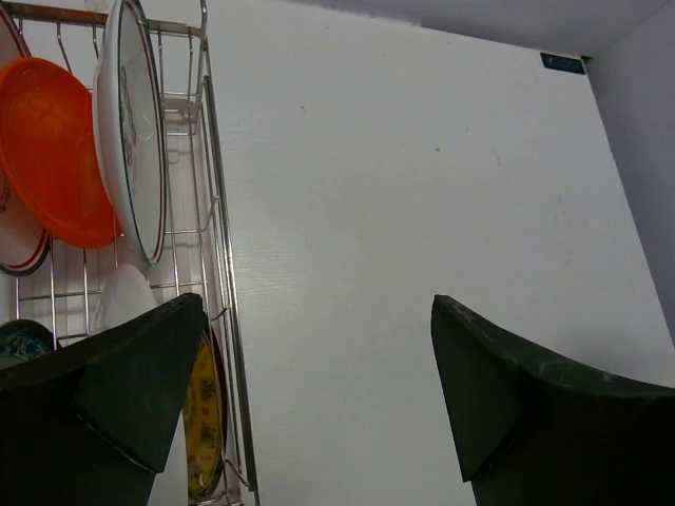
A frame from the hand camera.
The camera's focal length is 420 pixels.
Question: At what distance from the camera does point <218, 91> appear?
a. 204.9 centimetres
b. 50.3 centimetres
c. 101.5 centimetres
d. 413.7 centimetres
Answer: b.

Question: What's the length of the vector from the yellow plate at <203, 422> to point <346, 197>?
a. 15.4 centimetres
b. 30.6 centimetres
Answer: b.

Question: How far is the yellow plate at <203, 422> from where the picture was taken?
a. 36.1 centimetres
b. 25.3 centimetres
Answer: a.

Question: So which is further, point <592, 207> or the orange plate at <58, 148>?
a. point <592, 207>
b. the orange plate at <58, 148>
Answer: a.

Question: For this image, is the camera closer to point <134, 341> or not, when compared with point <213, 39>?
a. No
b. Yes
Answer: b.

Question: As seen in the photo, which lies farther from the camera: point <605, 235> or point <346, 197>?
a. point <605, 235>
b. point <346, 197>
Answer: a.

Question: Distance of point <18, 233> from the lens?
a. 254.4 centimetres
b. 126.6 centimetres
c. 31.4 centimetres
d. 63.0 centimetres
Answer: c.

